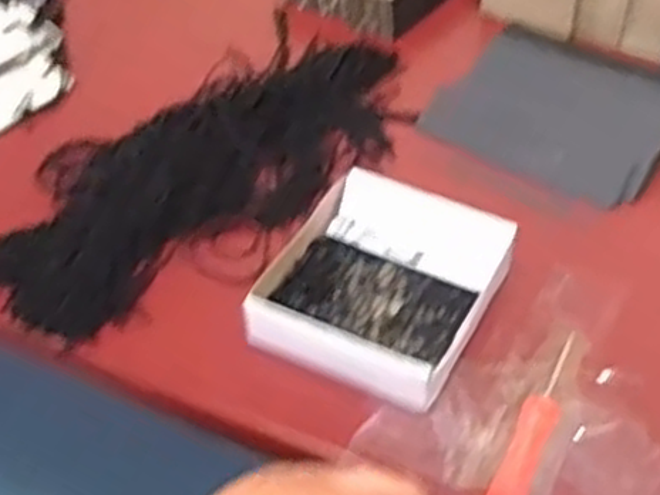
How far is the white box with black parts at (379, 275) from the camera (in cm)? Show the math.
Edge pixels: (283, 247), (477, 327)
Physical size ~ 10.2 cm
Size in pixels = sqrt((477 - 283)**2 + (327 - 247)**2) = 210 px
Focal length ~ 990 px
Distance from the camera = focal length * physical size / size in pixels = 990 * 10.2 / 210 = 48.1 cm
